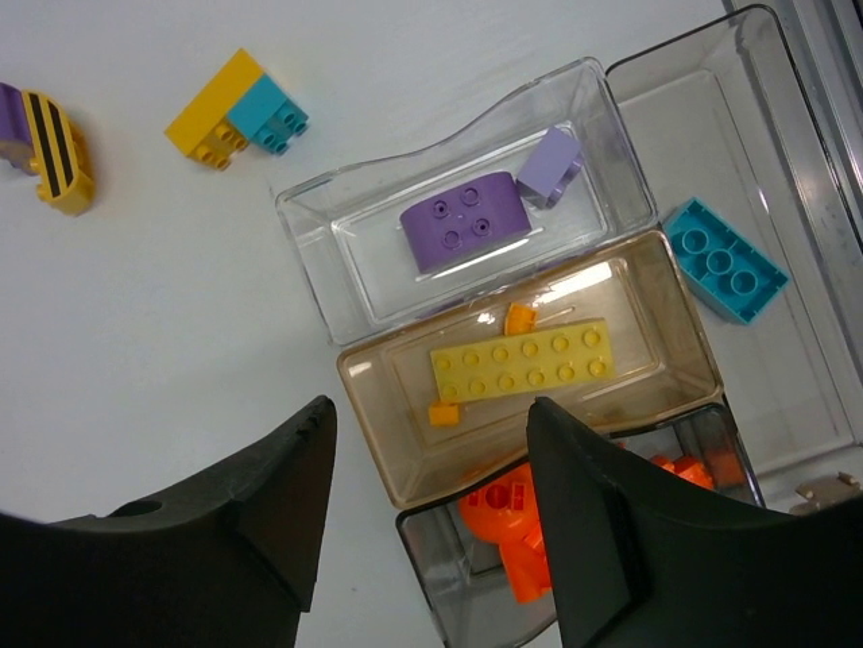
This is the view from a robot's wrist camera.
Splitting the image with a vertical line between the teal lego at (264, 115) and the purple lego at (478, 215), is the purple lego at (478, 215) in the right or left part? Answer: right
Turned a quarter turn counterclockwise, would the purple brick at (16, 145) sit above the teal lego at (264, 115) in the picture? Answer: no
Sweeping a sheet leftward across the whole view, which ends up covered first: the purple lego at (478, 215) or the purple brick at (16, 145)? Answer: the purple lego
